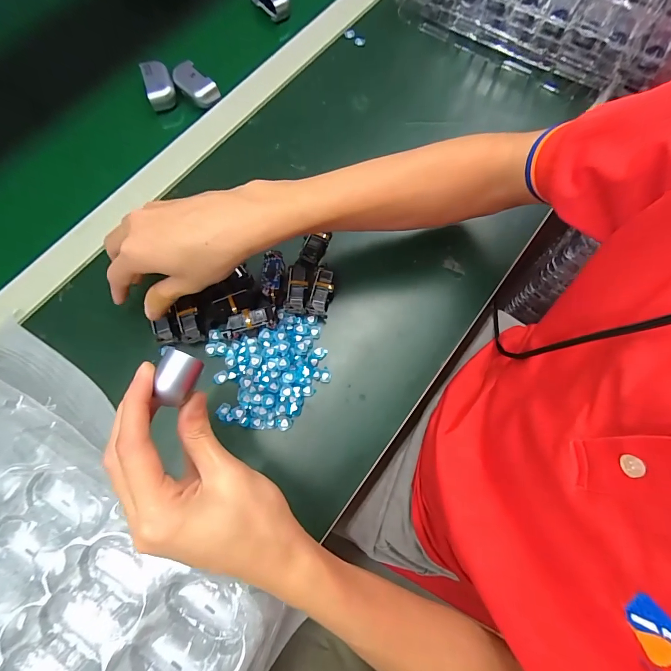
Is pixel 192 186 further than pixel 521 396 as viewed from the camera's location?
Yes

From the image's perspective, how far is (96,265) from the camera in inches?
14.48

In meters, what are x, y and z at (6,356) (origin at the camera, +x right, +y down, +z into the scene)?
(-0.303, 0.020, 0.323)

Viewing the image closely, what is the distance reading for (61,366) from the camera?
0.324m

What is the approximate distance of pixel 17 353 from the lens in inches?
12.68

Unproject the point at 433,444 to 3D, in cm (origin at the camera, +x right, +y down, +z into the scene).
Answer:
(11.5, 12.9, 42.1)

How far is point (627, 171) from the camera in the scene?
0.747ft

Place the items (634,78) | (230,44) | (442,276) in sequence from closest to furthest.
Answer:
(442,276)
(634,78)
(230,44)

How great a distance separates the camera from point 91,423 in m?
0.314

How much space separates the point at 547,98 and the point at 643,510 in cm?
50.5

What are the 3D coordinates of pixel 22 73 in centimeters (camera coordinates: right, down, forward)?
(-56.9, -47.3, 65.3)

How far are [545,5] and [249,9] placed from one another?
372 millimetres

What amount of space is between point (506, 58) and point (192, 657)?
695mm

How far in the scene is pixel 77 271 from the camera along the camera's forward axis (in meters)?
0.362

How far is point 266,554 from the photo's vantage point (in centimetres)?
19.6

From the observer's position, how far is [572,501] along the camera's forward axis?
22.6cm

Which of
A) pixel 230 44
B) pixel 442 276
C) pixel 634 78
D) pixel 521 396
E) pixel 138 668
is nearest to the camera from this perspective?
pixel 138 668

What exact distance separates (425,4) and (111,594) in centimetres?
70.6

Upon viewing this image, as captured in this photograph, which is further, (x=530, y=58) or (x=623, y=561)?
(x=530, y=58)

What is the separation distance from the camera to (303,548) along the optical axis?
20.6 cm

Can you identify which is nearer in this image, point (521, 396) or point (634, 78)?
point (521, 396)
